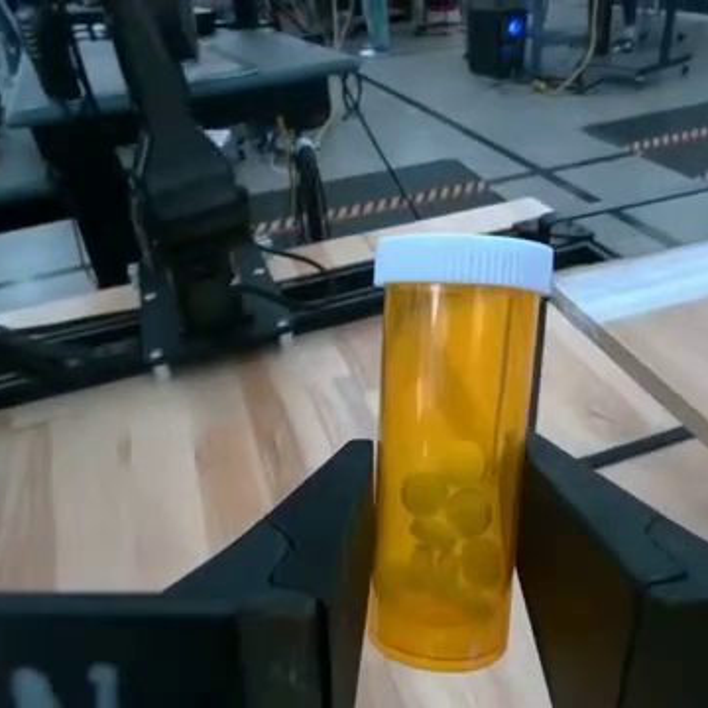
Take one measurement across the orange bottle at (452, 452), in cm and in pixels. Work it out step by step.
Physical span ≈ 2.2 cm
Opposite edges: (377, 451), (524, 454)
Apparent span = √((524 - 377)² + (454 - 451)²) = 147 px
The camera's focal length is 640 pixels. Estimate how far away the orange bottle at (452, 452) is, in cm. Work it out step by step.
Distance = focal length · physical span / apparent span = 640 · 2.2 / 147 = 9.6 cm
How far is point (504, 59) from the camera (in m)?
4.424
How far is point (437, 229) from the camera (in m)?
0.728
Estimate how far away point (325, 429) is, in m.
0.467
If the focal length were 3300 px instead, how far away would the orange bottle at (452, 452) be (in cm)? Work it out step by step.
Distance = focal length · physical span / apparent span = 3300 · 2.2 / 147 = 49.4 cm
